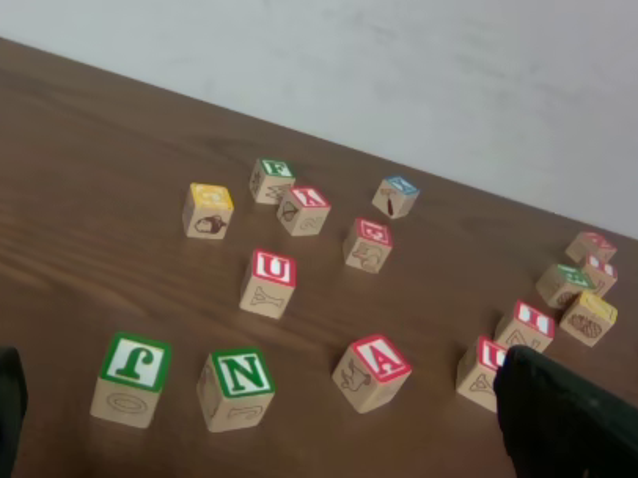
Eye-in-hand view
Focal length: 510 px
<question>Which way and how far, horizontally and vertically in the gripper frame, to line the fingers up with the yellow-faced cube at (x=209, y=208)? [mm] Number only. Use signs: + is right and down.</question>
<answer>[-34, 106]</answer>
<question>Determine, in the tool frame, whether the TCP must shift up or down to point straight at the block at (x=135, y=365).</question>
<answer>down</answer>
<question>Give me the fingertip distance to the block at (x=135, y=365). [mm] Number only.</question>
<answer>172</answer>
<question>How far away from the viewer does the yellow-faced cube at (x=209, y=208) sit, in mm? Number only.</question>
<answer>386</answer>
